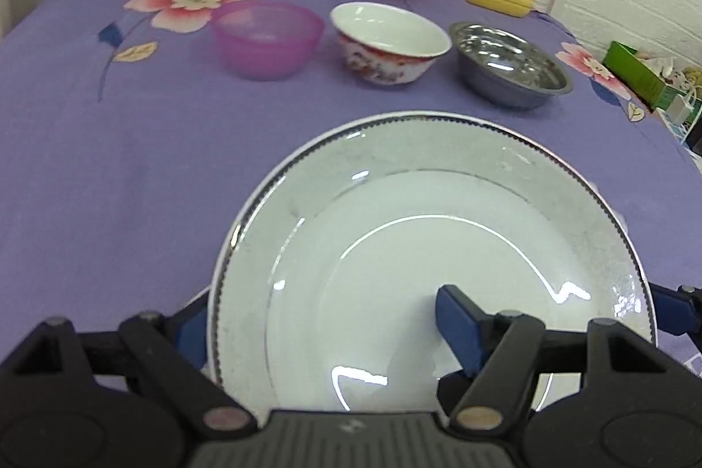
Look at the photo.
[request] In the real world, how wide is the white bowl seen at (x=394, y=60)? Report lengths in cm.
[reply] About 8.6 cm, judging by the image.
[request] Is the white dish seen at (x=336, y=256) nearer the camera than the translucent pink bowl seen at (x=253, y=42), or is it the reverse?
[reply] Should be the white dish.
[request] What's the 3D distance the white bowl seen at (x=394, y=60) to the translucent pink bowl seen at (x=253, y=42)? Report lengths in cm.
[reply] It's about 11.5 cm.
